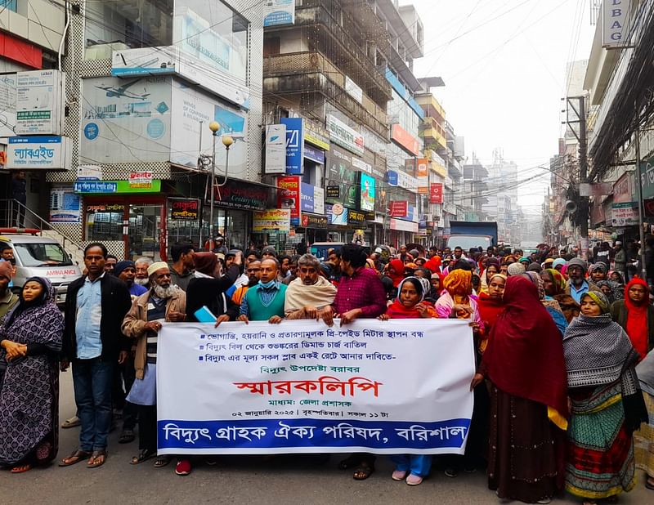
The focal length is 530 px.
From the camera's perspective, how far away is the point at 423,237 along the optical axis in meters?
62.9

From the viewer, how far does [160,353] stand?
4.40m

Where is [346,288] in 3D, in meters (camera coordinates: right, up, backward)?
(0.17, -0.31, -4.59)

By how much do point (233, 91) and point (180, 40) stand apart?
3.77m

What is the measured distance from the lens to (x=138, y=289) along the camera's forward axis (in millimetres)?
5973

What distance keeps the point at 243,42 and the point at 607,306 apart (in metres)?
23.8

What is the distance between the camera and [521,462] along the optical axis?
372 cm

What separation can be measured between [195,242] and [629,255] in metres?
15.3

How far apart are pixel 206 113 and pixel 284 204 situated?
6.06 meters

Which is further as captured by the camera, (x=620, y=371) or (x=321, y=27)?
(x=321, y=27)

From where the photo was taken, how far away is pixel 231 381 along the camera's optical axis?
14.1 feet

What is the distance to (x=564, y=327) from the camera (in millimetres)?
4645

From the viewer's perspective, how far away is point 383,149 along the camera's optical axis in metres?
45.3

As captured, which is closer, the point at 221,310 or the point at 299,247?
the point at 221,310

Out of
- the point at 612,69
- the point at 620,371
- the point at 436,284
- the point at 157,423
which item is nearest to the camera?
the point at 620,371

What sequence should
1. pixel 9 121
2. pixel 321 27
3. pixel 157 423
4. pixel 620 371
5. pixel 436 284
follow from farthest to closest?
pixel 321 27
pixel 9 121
pixel 436 284
pixel 157 423
pixel 620 371

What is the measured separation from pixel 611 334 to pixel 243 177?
2190 cm

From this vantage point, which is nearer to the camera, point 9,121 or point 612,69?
point 9,121

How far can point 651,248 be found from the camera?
12289 mm

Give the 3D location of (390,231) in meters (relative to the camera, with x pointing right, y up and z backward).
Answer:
(5.83, 1.92, -48.91)

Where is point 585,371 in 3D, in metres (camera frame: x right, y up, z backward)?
(1.79, -0.82, -3.69)

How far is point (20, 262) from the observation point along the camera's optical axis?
12.8 metres

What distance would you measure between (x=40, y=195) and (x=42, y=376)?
18612mm
